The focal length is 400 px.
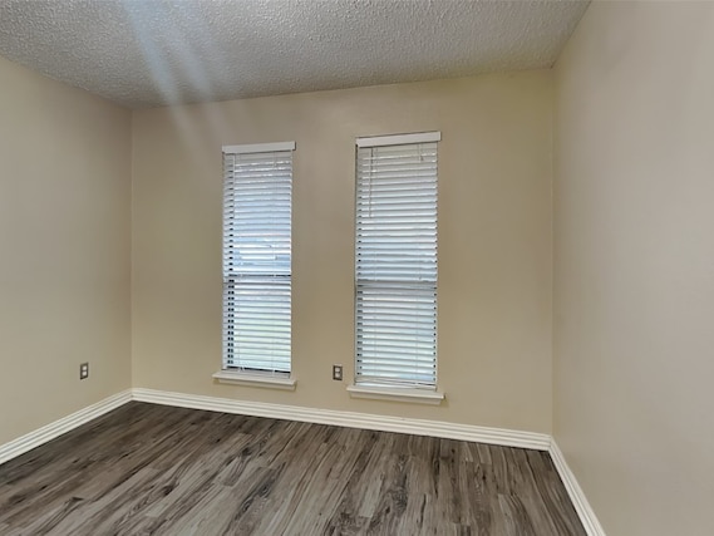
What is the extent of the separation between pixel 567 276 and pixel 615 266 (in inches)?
27.8

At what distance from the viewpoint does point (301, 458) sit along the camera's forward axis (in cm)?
258

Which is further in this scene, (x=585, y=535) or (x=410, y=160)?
(x=410, y=160)

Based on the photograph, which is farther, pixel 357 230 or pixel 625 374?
pixel 357 230

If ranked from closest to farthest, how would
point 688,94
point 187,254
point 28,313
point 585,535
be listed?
point 688,94, point 585,535, point 28,313, point 187,254

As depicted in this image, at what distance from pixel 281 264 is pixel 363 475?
5.30 ft

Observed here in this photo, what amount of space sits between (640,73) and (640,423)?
1255 mm

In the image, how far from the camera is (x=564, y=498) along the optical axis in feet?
7.27

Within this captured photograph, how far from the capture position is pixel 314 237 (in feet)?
10.2

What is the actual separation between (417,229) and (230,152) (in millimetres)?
1638

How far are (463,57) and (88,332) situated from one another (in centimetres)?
335

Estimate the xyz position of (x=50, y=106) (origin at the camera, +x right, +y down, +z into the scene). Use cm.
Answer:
(-215, -113, 274)

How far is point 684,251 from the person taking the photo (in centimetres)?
122

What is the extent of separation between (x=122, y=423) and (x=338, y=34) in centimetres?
311

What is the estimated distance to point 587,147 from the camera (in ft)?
6.76

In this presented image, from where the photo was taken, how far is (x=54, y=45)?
91.3 inches

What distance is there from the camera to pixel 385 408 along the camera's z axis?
9.88ft

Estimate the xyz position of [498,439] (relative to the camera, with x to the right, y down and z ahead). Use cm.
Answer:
(97, 118, 283)

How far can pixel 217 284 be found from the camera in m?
3.31

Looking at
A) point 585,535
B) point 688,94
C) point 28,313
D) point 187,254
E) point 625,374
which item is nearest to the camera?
point 688,94

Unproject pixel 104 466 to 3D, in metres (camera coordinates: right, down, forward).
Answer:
(-1.56, 1.22, 2.43)

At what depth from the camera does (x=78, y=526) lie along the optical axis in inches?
74.6
